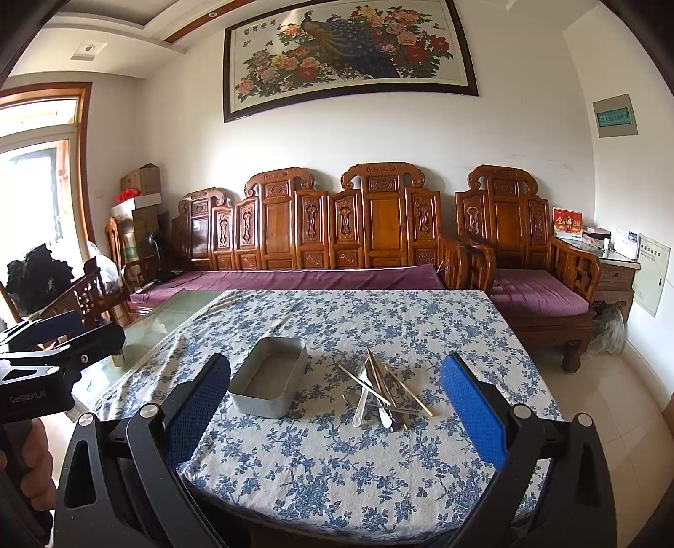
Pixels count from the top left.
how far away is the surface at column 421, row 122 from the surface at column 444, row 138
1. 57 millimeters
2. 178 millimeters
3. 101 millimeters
2
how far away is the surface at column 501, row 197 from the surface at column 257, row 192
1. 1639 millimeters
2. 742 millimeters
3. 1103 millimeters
1
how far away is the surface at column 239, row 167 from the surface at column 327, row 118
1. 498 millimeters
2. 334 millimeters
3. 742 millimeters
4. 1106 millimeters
3
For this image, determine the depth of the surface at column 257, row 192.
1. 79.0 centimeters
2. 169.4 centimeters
2
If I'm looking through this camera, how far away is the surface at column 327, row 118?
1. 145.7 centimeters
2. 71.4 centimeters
1
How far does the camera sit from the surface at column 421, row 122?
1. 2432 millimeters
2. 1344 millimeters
2
